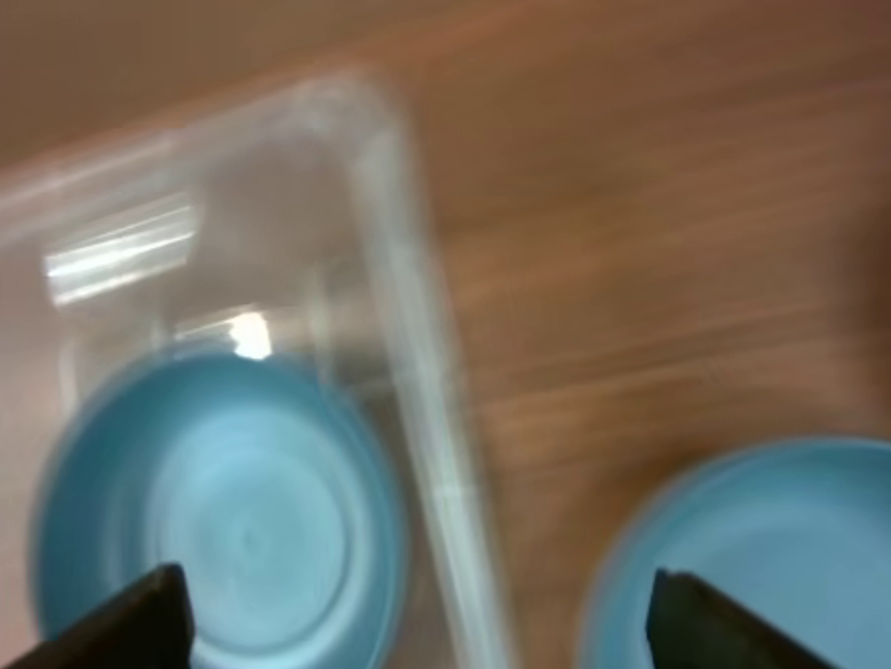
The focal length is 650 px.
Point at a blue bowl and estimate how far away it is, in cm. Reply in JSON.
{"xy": [217, 473], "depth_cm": 38.4}
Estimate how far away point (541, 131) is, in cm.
37.1
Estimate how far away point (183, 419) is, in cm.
38.0
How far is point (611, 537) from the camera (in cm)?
32.7
